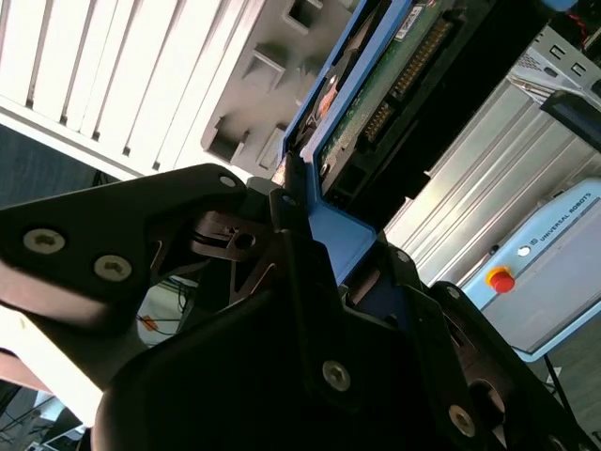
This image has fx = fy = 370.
Given the spot at pixel 162,40 and the spot at pixel 208,341, return the one closer to the camera.
Answer:
the spot at pixel 208,341
Taking depth into account, what's the distance between the spot at pixel 408,287 and the spot at pixel 208,341, in m?
Answer:
0.061 meters
Estimate the camera's range to the spot at pixel 430,210. Give it in m.
Answer:
0.515 meters
Of the spot at pixel 343,406 and the spot at pixel 520,186, which has the smaller depth?
Answer:
the spot at pixel 343,406
Can you see whether the spot at pixel 100,37 or the spot at pixel 408,287 is farther from the camera?
Answer:
the spot at pixel 100,37
How far is the spot at pixel 162,40 located from the spot at pixel 430,210, in m?
Answer:
0.395 meters
